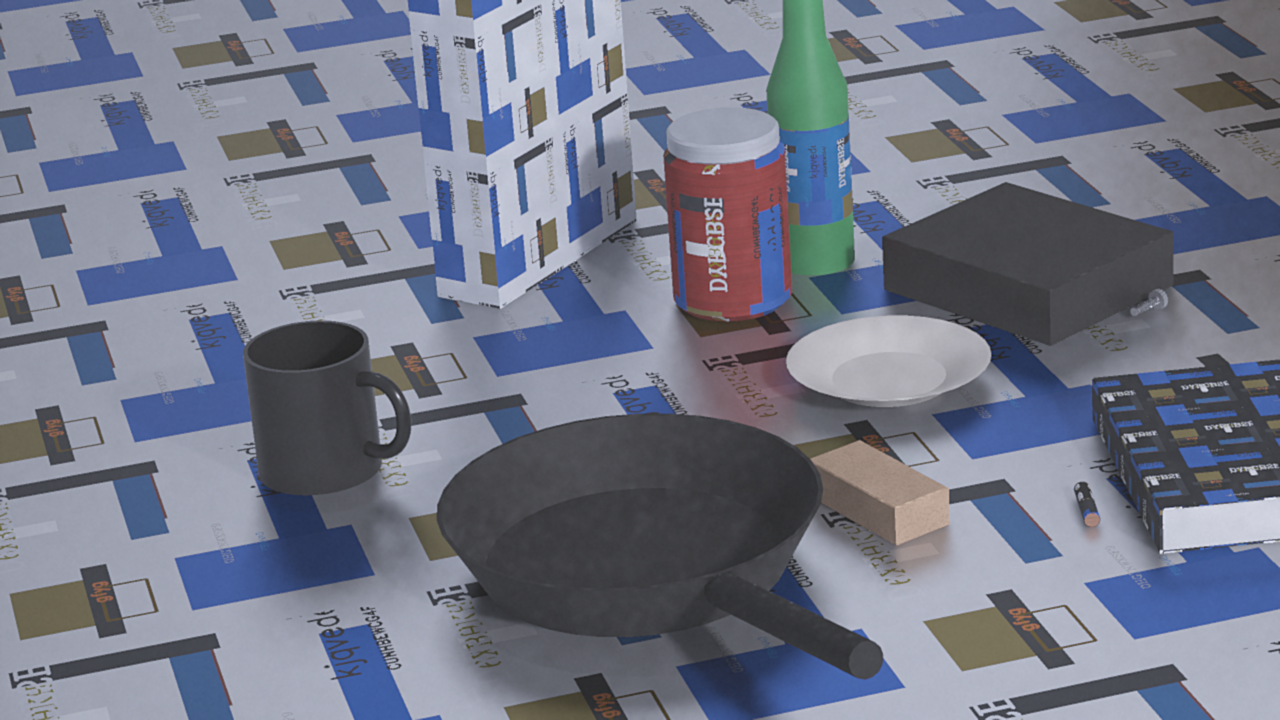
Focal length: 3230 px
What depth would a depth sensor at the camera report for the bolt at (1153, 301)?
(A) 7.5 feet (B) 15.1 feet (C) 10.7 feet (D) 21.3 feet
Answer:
A
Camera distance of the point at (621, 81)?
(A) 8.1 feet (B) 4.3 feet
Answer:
A
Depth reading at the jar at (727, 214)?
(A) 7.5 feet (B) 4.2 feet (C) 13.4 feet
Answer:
A
